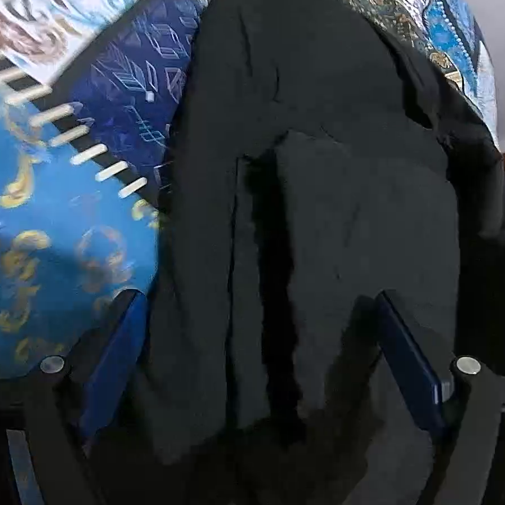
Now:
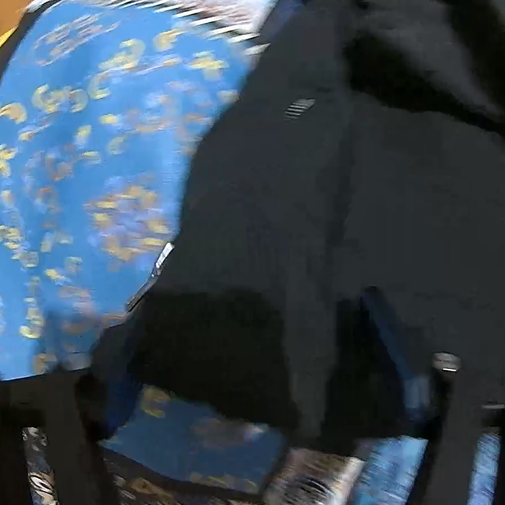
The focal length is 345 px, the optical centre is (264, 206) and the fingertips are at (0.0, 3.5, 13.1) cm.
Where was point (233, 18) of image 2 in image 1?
[25, 57]
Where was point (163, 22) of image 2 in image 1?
out of view
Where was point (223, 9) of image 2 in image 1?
[13, 37]
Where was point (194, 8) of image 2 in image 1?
out of view
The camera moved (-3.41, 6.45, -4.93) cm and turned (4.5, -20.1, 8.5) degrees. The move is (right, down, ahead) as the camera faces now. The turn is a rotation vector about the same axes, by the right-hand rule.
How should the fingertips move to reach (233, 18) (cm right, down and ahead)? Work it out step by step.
In image 1: (25, 57)
Lens distortion: large, but it has little effect on this depth
With the camera's turn undone = (25, 57) rotated by (-4.5, 20.1, -8.5) degrees = (164, 131)
Shift in y = 131 − 18 = 113 px
Pixels from centre = 131 − 206 = -75 px
Depth = (focal length × move down − pixels from centre × move ahead) / shift = (345 × 6.45 − (-75) × (-4.93)) / 113 = (2225.25 − 369.75) / 113 = 1855.5 / 113 = 16.4 cm
Right of the camera ≈ -1.7 cm
Down from the camera ≈ -10.0 cm
From the fingertips = (right, down, depth) − fingertips = (-1.7, -10.0, 16.4) − (0.0, 3.5, 13.1) = (-1.7, -13.5, 3.3) cm
Is that point where the fingertips would close? no
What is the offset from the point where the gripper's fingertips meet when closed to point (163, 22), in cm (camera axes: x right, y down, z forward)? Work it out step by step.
In image 1: out of view, so can't triangulate
Depth by eye ≈ 14.2 cm
Right of the camera ≈ -4.8 cm
Down from the camera ≈ -8.8 cm
From the fingertips = (right, down, depth) − fingertips = (-4.8, -8.8, 14.2) − (0.0, 3.5, 13.1) = (-4.8, -12.3, 1.1) cm
Is that point where the fingertips would close? no
